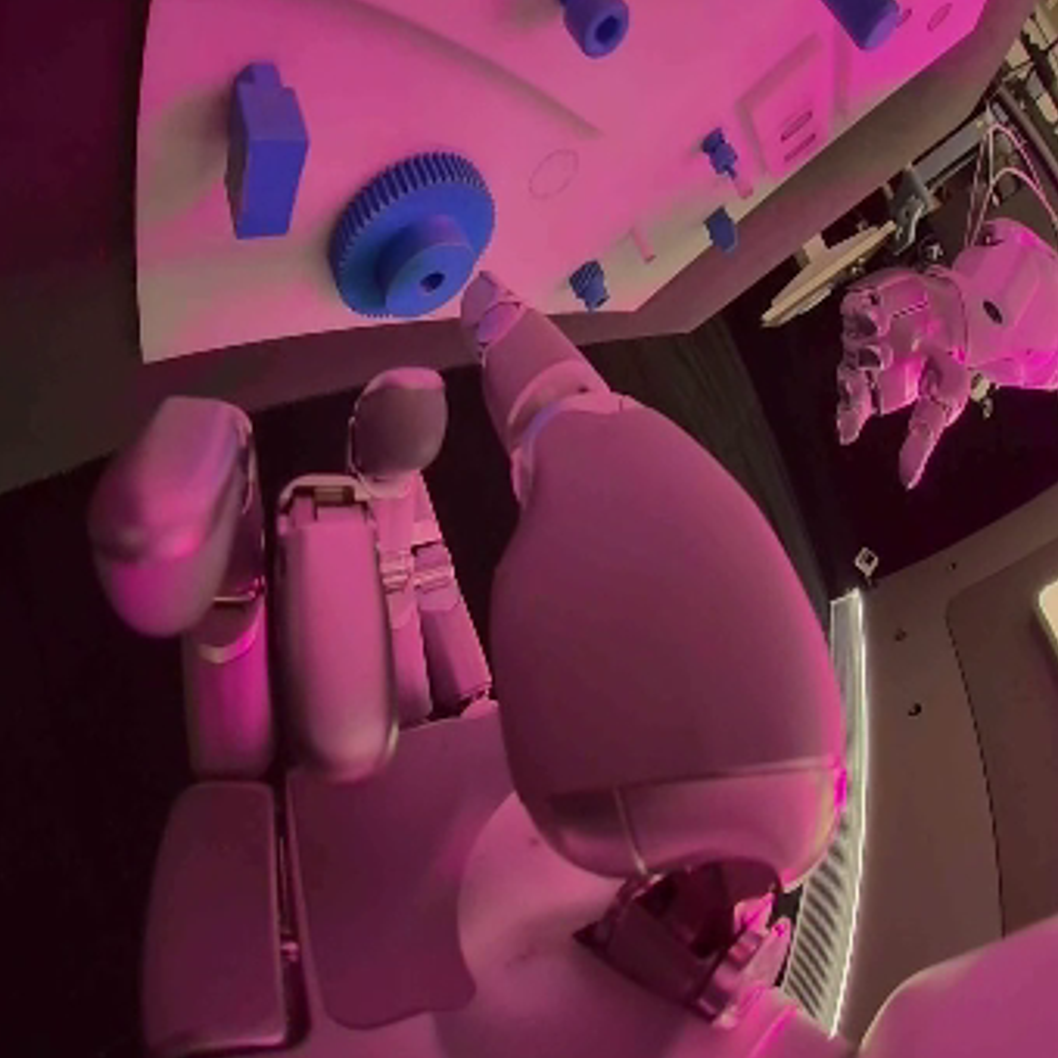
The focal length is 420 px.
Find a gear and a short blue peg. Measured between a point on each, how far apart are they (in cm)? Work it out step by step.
Gear: at (412, 231), depth ≈ 12.0 cm
Short blue peg: at (592, 10), depth ≈ 6.5 cm
Difference across the image ≈ 4.8 cm
Depth difference = 12.0 - 6.5 = 5.5 cm
Straight-line distance = sqrt(difference across the image^2 + depth difference^2) = sqrt(4.8^2 + 5.5^2) = 7.3 cm
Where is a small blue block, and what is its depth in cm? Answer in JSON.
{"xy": [262, 147], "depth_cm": 6.0}
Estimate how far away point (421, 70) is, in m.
0.089
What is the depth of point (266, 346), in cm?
16.1
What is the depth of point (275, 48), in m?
0.064
